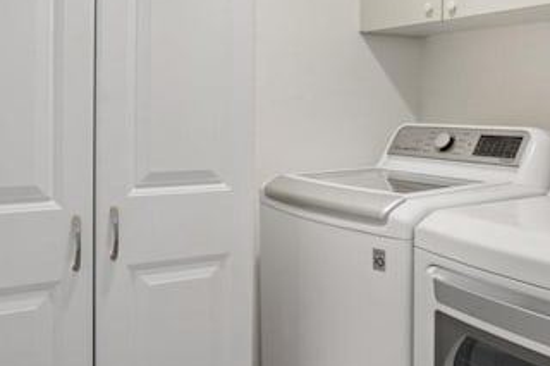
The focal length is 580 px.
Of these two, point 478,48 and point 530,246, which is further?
point 478,48

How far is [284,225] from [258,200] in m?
0.33

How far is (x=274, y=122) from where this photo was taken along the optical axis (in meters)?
2.22

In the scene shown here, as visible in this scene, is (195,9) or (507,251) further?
(195,9)

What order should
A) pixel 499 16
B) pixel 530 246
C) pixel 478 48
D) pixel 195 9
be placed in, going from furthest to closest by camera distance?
pixel 478 48 > pixel 499 16 > pixel 195 9 > pixel 530 246

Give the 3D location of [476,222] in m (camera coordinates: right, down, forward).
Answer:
(0.45, 0.09, 1.31)

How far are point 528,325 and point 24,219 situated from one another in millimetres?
1047

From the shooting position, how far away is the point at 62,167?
1301mm

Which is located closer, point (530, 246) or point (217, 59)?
point (530, 246)

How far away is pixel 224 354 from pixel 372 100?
1285mm

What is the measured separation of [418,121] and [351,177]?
65 cm

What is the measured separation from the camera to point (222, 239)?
1.51m

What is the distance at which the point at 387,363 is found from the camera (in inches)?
58.6

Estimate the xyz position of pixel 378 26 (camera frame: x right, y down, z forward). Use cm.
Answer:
(42, -63, 227)

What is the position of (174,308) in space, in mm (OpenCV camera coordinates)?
(-245, 302, 1474)

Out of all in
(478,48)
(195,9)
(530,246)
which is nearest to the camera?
(530,246)

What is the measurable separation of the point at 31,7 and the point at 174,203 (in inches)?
21.5

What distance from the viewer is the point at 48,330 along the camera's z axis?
52.8 inches

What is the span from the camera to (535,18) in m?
1.91

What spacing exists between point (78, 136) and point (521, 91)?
157cm

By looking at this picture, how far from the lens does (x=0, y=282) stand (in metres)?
1.28

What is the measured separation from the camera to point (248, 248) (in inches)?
61.3

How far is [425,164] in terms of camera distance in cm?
210
